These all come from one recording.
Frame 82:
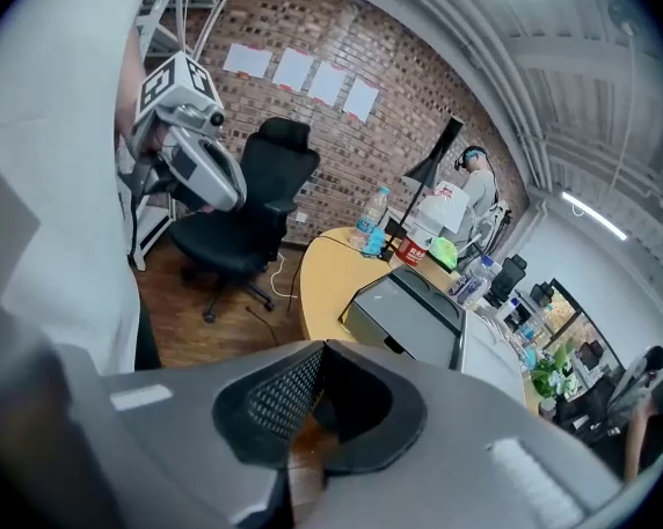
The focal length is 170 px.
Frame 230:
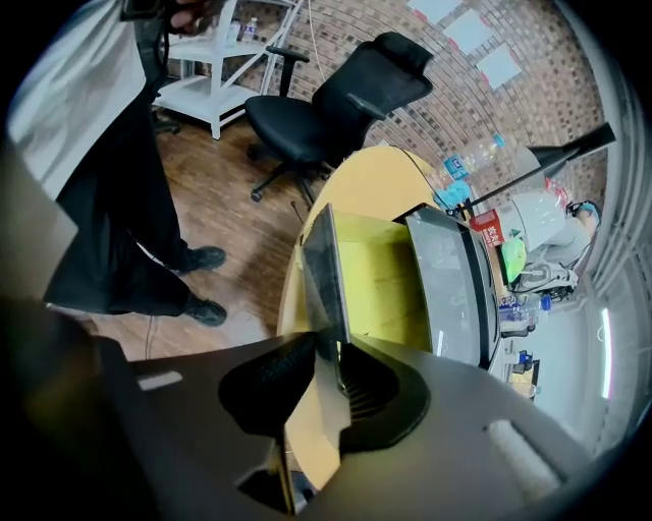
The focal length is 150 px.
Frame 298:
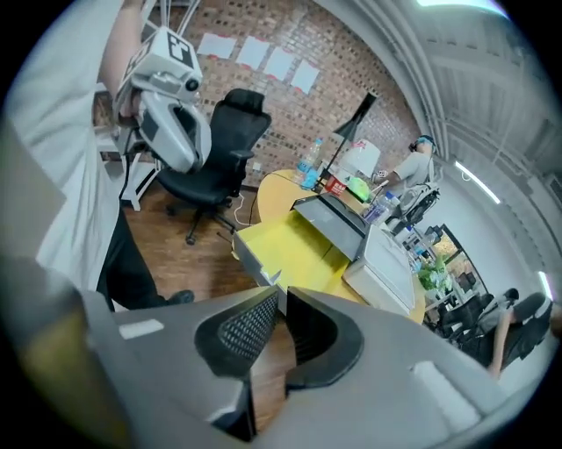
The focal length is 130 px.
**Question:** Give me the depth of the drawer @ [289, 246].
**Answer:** 0.309 m

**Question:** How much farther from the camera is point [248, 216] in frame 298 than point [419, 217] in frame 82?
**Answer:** 0.930 m

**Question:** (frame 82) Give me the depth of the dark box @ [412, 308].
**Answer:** 0.329 m

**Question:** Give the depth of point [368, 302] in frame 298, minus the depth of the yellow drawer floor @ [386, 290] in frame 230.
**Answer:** 0.100 m

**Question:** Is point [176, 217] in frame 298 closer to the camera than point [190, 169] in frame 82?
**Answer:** No

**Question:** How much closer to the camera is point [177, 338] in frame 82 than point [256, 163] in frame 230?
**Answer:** 0.226 m

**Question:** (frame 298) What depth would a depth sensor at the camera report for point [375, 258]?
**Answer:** 0.277 m

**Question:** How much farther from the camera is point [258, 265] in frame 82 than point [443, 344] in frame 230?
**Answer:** 0.708 m

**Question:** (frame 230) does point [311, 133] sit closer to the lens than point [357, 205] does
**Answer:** No

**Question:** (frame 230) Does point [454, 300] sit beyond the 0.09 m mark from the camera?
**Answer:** Yes

